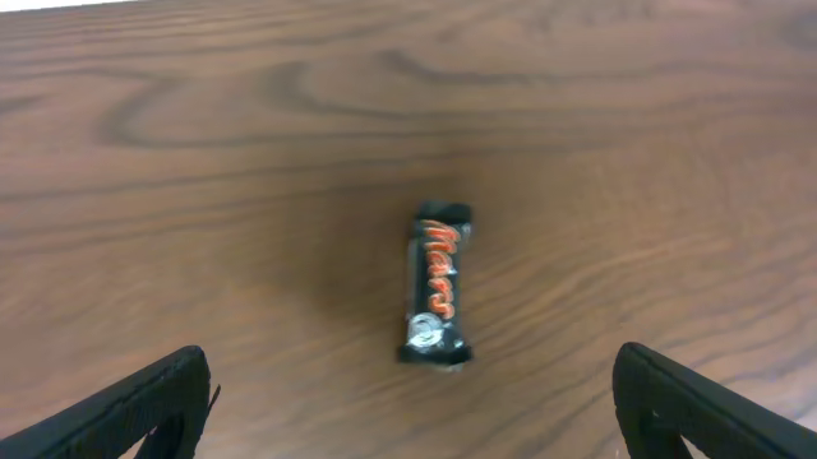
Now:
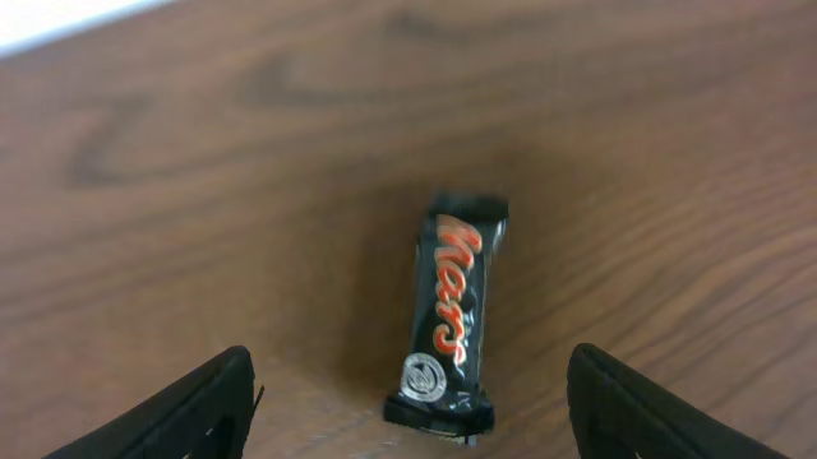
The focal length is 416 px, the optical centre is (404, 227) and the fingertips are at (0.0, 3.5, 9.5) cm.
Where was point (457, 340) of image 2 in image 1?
[445, 303]
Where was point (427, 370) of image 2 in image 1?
[425, 325]
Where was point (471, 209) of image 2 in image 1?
[448, 215]
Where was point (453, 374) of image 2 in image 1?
[445, 326]
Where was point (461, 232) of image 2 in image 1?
[442, 231]
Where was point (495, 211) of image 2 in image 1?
[464, 215]
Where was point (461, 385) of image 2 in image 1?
[451, 333]
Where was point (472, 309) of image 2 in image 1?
[454, 285]
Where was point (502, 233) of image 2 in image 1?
[470, 231]
